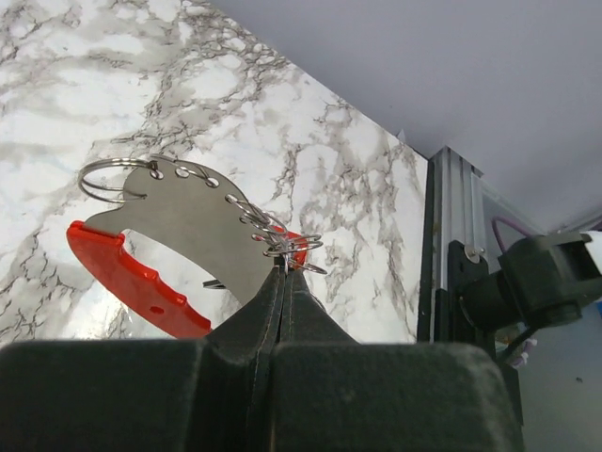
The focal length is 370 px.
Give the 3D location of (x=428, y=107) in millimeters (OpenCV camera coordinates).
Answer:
(203, -200, 597)

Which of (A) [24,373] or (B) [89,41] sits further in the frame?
(B) [89,41]

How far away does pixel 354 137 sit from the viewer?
0.529m

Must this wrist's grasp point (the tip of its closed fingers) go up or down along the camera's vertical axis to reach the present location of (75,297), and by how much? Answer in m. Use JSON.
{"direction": "down", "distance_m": 0.028}

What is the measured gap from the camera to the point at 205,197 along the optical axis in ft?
0.412

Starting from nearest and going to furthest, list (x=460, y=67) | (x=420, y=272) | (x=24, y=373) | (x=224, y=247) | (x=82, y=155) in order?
(x=24, y=373)
(x=224, y=247)
(x=82, y=155)
(x=420, y=272)
(x=460, y=67)

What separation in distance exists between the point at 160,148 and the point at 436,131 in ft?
1.530

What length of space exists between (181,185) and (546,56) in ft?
1.903

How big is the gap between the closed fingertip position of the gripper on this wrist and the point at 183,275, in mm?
181

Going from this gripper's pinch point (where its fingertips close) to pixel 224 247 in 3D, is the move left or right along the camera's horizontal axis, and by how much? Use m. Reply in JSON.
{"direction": "left", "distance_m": 0.023}

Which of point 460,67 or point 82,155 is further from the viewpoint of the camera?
point 460,67

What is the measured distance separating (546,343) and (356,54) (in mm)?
508

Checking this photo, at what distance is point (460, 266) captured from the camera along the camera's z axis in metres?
0.497

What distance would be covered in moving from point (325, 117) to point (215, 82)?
0.159m

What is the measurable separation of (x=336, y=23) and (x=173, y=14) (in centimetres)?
22.6

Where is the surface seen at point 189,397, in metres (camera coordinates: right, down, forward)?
(-0.010, 0.015, 0.034)

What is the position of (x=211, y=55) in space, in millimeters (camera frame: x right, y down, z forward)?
(-115, -219, 457)

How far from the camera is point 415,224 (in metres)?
0.503

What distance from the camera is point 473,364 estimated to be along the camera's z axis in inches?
1.27

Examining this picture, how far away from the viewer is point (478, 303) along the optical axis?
43.1 cm

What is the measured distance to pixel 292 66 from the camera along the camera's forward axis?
53.7 cm

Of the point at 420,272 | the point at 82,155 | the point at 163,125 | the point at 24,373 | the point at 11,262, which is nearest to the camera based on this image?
the point at 24,373

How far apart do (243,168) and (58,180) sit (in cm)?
16.8

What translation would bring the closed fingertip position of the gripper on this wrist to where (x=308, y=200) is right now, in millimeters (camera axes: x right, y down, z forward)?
(11, -53, 270)

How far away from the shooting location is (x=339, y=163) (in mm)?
481

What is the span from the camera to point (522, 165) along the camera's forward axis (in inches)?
25.01

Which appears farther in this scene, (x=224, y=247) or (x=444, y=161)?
(x=444, y=161)
